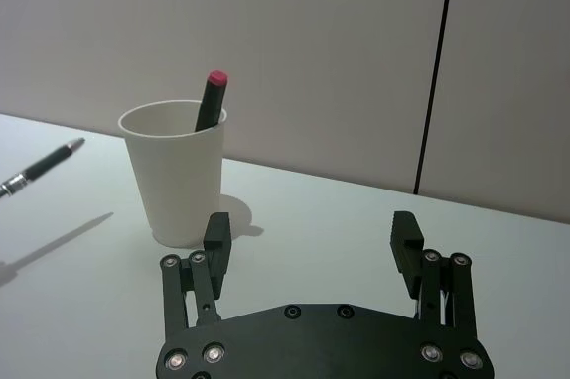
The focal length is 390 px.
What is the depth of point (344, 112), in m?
0.43
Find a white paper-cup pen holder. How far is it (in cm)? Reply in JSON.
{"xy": [178, 168], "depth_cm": 29.8}
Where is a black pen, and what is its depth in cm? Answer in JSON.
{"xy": [29, 172], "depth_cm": 31.0}
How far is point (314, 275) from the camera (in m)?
0.32
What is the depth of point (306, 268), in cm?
32.5
